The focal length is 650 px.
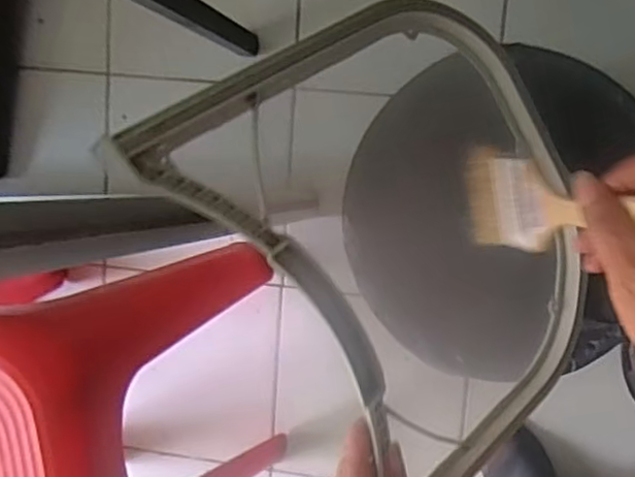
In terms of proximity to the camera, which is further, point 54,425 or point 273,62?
point 54,425

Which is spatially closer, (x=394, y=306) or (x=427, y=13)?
(x=427, y=13)

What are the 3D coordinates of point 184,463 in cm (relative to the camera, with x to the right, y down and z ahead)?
(-22.6, 39.6, 117.8)

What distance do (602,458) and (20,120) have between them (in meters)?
1.09

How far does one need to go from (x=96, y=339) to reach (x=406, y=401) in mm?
465

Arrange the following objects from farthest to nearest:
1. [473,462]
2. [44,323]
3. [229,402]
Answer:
[229,402]
[44,323]
[473,462]

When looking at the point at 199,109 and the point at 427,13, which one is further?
the point at 427,13

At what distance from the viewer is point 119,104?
1122 mm

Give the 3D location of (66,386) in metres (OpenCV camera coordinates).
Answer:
(-0.231, 0.142, 0.655)

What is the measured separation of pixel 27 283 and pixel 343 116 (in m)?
0.56

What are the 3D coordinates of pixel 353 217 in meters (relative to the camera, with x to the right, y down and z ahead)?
(0.040, -0.021, 0.664)

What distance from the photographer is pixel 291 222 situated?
1.01 metres

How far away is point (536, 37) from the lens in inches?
35.54

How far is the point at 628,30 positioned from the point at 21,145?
0.98 metres

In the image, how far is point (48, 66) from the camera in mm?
1164

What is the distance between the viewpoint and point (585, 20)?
0.89 meters

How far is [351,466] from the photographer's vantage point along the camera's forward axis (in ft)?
1.33

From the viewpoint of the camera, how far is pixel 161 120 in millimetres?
378

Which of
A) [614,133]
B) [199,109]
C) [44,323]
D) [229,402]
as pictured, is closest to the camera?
[199,109]

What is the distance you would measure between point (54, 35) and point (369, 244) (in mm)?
750

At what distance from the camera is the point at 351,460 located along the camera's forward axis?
40.6 centimetres

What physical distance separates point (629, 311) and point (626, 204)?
5.1cm

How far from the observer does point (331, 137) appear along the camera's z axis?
3.381ft
